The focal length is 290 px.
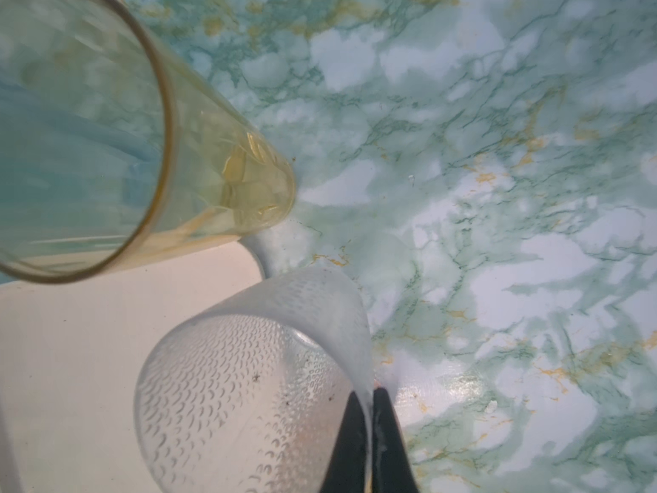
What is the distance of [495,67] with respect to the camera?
0.606ft

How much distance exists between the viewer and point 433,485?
21.6cm

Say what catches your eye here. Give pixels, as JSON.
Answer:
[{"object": "amber glass", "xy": [64, 127]}, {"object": "whitish frosted glass", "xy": [241, 393]}]

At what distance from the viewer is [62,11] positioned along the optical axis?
0.312 ft

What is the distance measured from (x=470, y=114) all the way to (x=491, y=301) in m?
0.127

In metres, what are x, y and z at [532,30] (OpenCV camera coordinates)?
(0.139, -0.139, 0.178)

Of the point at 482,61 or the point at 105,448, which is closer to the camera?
the point at 482,61

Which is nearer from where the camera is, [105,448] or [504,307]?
[504,307]

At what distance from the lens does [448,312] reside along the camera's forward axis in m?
0.204

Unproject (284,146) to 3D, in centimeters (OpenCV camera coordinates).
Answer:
(-3.2, -7.1, 22.2)

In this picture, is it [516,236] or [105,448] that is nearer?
[516,236]

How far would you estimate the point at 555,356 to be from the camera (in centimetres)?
18.9

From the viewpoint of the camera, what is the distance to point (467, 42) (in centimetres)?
18.8

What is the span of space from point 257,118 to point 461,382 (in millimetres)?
242

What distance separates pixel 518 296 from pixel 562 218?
0.197 ft

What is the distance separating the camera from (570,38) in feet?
0.568

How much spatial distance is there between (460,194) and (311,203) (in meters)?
0.109

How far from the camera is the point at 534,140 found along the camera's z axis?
18.3cm
